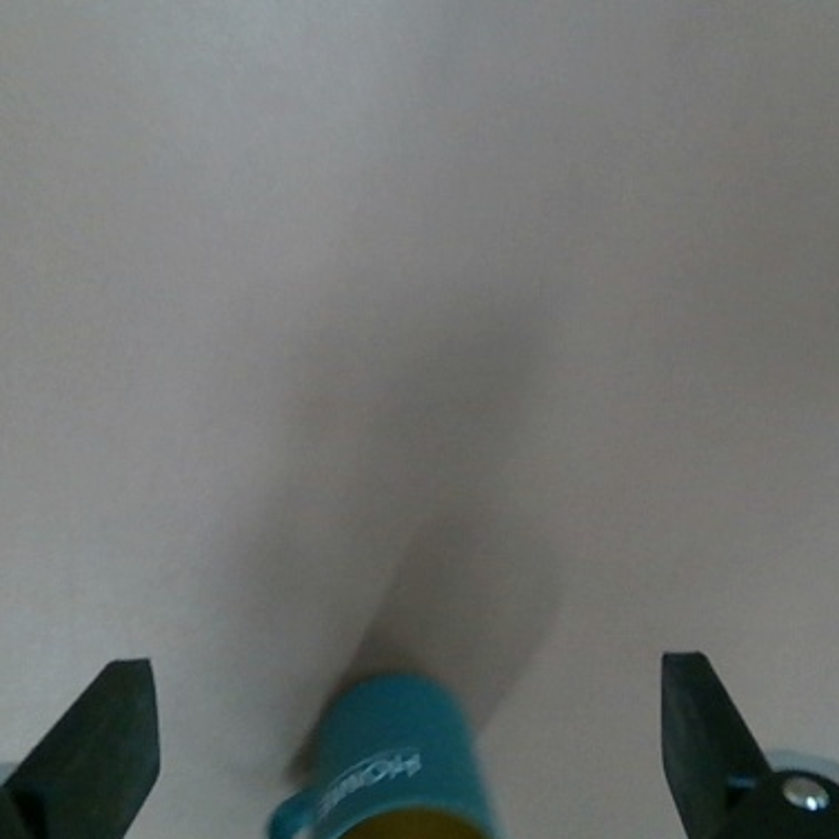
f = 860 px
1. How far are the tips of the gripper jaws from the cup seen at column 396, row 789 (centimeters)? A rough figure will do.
About 19 cm straight-line.
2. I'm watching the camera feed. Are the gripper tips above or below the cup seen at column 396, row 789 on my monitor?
The gripper tips appear above the cup seen at column 396, row 789 in the frame.
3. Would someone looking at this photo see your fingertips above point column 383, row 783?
Yes.
